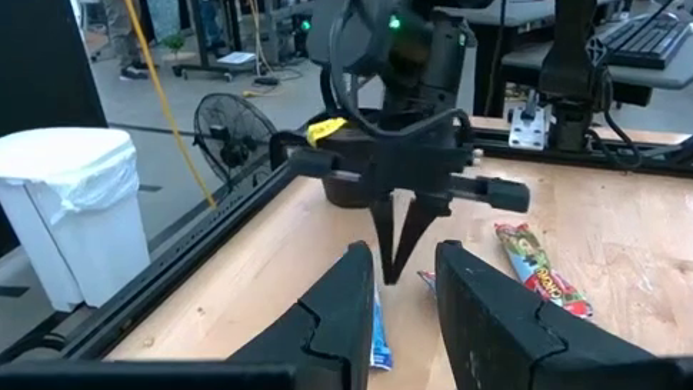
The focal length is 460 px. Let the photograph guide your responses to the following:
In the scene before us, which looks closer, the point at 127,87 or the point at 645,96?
the point at 645,96

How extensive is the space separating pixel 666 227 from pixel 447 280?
0.535m

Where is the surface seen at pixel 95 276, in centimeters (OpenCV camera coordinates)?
(-83.2, 26.9, 155.6)

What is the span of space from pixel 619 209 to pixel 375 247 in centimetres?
30.2

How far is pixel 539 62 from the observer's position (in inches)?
37.67

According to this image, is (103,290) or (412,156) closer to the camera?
(412,156)

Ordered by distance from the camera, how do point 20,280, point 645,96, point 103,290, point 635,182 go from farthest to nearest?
point 20,280, point 103,290, point 645,96, point 635,182

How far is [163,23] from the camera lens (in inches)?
180.72

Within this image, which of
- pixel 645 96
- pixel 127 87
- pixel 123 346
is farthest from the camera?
pixel 127 87

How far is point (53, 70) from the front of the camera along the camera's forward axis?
2.043 metres

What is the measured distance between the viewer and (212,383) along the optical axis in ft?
0.117

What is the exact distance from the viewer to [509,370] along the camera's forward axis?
6.7cm

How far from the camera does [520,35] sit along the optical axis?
1.028 metres

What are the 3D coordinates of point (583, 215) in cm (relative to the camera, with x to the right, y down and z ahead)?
(28.0, 2.4, 53.9)

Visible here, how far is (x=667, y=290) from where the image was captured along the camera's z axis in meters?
0.420

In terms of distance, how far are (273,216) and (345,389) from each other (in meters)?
0.517

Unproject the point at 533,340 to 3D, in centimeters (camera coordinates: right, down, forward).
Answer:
(2.5, 1.9, 6.2)

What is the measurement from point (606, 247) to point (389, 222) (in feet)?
0.890

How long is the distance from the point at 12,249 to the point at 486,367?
2391 mm

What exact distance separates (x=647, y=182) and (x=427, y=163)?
1.478 feet

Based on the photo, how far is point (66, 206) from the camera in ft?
4.464

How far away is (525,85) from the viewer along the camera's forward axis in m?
0.987

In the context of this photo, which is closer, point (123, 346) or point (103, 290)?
point (123, 346)
